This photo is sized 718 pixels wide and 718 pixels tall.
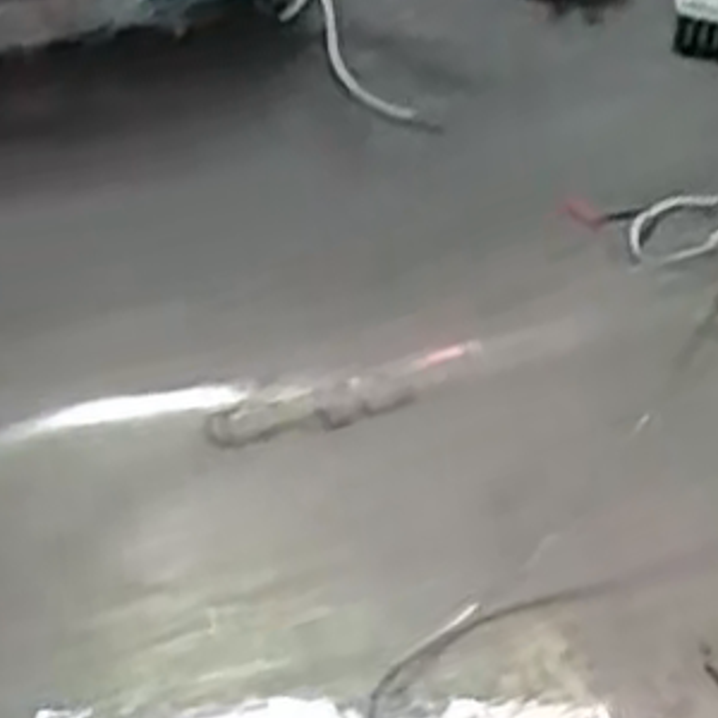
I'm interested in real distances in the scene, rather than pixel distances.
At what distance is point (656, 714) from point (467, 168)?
0.180 m

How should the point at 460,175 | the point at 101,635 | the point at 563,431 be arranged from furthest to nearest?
the point at 460,175, the point at 563,431, the point at 101,635

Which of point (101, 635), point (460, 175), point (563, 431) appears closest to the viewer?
point (101, 635)

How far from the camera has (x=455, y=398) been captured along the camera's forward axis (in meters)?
0.365

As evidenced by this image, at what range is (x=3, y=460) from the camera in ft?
1.123

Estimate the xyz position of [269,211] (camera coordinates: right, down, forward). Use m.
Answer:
(-0.023, -0.037, 0.425)

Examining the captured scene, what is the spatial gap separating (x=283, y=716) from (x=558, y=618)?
0.063m

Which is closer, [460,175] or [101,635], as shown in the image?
[101,635]

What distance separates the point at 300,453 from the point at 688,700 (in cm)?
10.0

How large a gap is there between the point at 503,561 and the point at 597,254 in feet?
0.331

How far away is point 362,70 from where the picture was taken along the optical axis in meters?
0.473

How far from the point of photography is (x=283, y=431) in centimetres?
35.8

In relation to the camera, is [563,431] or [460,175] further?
[460,175]

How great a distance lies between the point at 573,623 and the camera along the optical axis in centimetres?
31.7

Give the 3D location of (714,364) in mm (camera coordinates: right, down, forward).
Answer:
(81, 1, 373)

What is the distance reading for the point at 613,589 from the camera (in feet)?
1.058

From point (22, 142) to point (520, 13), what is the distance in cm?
15.1

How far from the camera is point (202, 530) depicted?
338mm

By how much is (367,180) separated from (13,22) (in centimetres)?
10.7

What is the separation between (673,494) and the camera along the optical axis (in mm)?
338

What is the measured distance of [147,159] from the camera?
1.427 feet

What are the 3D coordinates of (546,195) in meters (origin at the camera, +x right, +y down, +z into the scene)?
(0.049, -0.043, 0.433)
